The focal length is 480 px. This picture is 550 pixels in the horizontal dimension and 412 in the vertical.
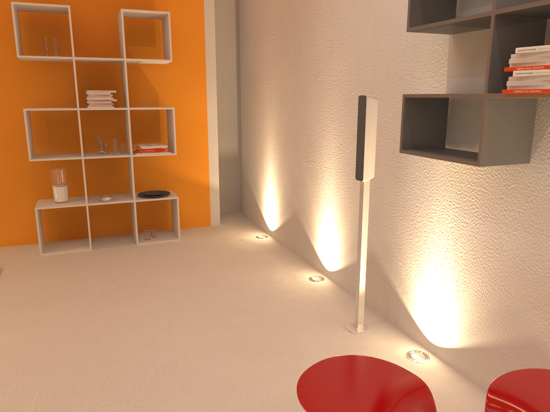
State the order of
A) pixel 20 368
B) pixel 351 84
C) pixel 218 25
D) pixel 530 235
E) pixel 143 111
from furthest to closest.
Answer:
pixel 218 25 → pixel 143 111 → pixel 351 84 → pixel 20 368 → pixel 530 235

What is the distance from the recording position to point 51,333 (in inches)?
106

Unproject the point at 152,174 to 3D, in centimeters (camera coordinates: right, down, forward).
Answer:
(-118, -30, 460)

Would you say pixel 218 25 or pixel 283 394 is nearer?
pixel 283 394

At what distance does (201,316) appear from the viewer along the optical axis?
2.90 metres

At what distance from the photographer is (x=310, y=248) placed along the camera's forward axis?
3.77m

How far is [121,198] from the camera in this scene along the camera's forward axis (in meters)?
4.29

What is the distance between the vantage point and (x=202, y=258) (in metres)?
3.94

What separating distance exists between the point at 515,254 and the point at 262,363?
128 cm

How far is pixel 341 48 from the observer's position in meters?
3.08

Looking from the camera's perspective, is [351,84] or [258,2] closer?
[351,84]

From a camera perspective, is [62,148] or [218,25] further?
[218,25]

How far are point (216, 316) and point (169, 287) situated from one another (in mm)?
593

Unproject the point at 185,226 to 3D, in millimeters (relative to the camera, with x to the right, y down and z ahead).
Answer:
(-908, 210, 4837)

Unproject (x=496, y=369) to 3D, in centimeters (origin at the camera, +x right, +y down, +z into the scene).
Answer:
(97, 72, 209)

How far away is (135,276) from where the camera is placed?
11.7 ft

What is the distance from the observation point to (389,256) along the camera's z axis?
2773mm

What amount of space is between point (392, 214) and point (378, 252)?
0.94 ft

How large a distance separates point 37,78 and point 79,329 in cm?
242

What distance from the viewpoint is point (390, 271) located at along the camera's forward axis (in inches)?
109

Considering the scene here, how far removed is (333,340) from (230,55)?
355 centimetres

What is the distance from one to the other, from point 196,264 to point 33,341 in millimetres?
1416

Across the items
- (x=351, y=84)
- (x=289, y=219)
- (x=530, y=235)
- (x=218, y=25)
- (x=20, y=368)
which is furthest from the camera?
(x=218, y=25)
